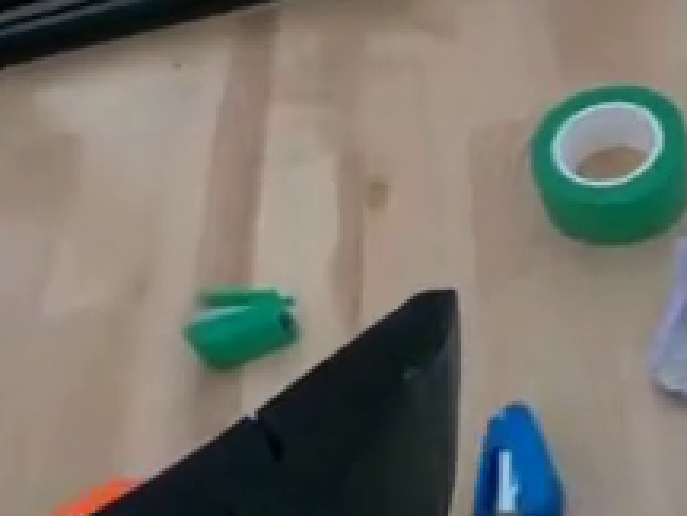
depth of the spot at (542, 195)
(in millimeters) 388 mm
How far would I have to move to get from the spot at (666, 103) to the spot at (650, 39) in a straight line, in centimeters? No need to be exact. 7 cm
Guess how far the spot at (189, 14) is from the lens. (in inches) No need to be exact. 22 in
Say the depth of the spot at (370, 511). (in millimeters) 72 mm
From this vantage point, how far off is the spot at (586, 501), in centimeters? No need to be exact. 33 cm
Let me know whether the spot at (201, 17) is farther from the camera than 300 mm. yep
